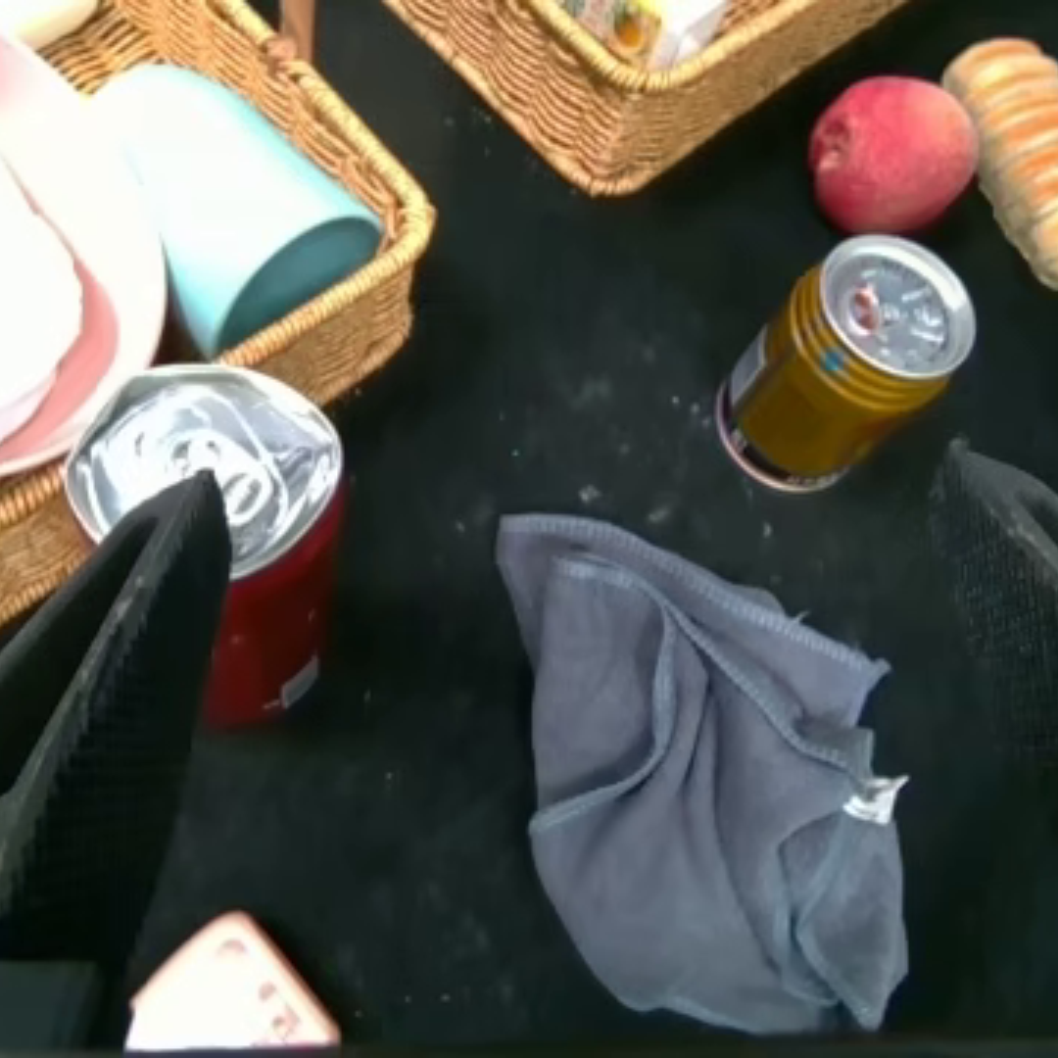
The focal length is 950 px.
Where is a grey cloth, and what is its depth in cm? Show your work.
Pixel: (712, 833)
Opposite edges: (538, 787), (869, 754)
Apparent size = √((869 − 538)² + (787 − 754)²) = 333 px
True size ≈ 11.0 cm
Depth = focal length × true size ÷ apparent size = 950 × 11.0 ÷ 333 = 31.4 cm
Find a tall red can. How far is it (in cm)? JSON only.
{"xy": [204, 415], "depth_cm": 20.8}
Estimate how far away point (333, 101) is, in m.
0.34
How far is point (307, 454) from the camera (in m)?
0.21
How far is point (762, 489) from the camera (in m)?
0.40
